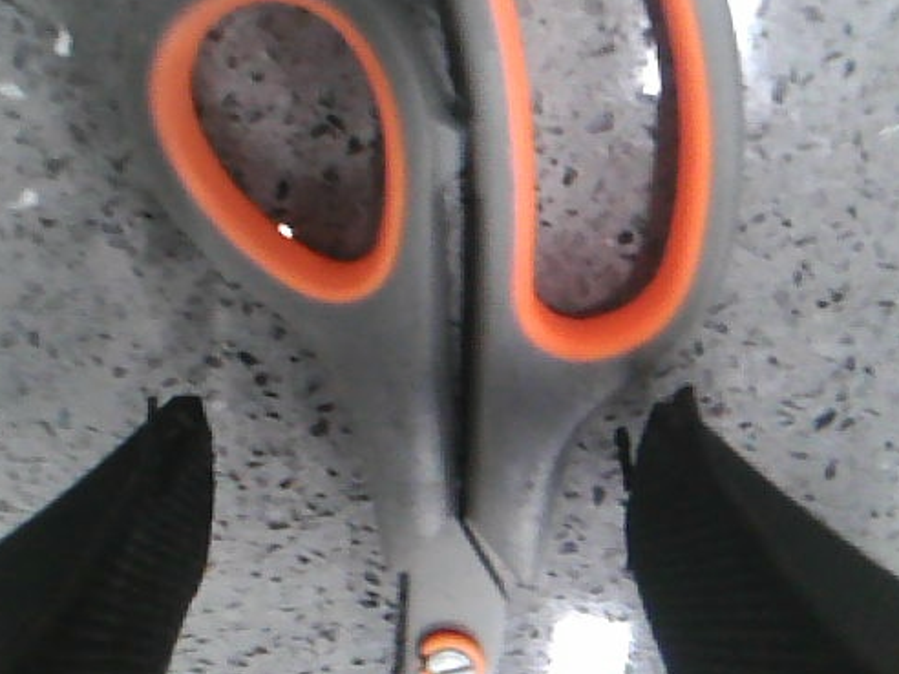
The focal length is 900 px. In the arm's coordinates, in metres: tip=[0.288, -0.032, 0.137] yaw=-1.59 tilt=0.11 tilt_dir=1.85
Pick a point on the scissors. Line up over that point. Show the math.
Scissors: at (497, 229)
Going straight down, the gripper lands at: (431, 413)
Gap right in the picture: about 0.007 m
Gap up in the picture: about 0.029 m
Picture right, in the arm's axes = (cos(yaw), sin(yaw)) = (cos(-1.59), sin(-1.59)) = (-0.019, -1.000)
Picture up, in the arm's axes = (-sin(yaw), cos(yaw)) = (1.000, -0.019)
Move = gap right * picture right + gap up * picture up = 0.007 * (-0.019, -1.000) + 0.029 * (1.000, -0.019) = (0.029, -0.008) m
Goal = tip + move = (0.288, -0.032) + (0.029, -0.008) = (0.317, -0.040) m
Distance to move = sqrt(0.029^2 + (-0.008)^2) = 0.030 m
Lined up already (within 0.02 m)? 0.030 >= 0.02, so no
